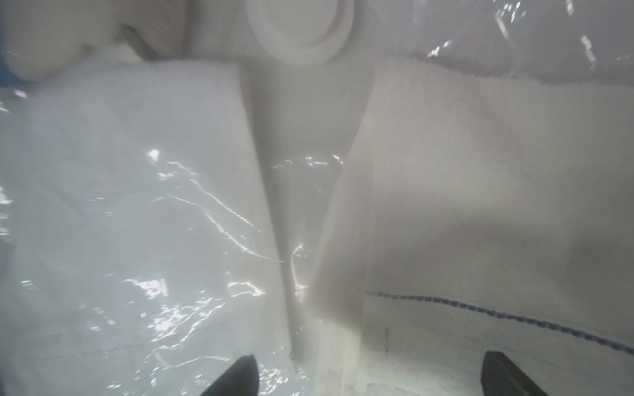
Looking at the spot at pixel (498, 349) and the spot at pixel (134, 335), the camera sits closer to the spot at pixel (498, 349).
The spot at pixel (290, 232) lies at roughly 5.6 in from the camera.
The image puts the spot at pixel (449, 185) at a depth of 5.0 in.
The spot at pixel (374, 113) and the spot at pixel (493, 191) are 2.7 in apart.
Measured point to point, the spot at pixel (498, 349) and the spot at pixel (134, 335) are 7.0 in apart.
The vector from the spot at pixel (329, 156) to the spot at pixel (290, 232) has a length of 1.7 in.
